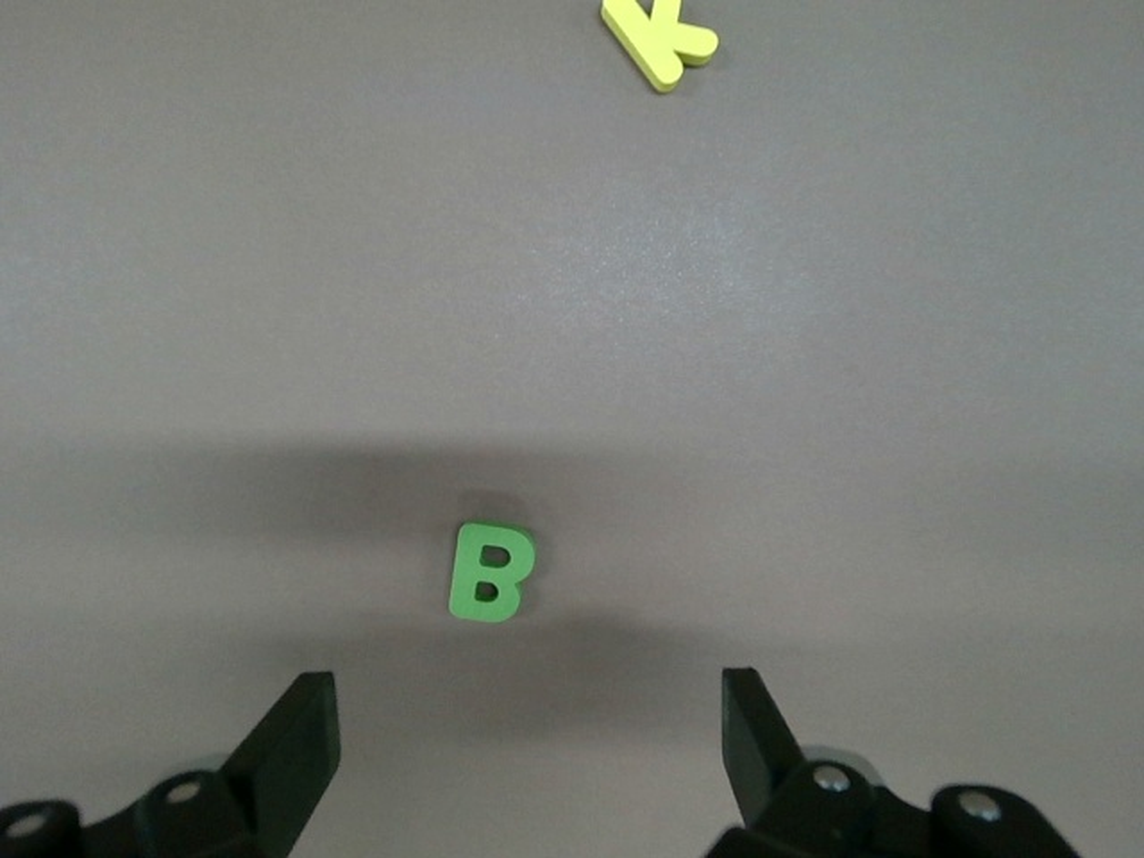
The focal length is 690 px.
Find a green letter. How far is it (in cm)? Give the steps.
Location: (494, 562)
Edge pixels: (486, 622), (498, 526)
Span in the image = sqrt((498 - 486)^2 + (622 - 526)^2) = 97 px
True span ≈ 3.1 cm
Depth = focal length * true span / span in the image = 690 * 3.1 / 97 = 22.1 cm
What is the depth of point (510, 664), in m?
0.227
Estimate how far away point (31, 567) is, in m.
0.218
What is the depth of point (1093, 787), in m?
0.239
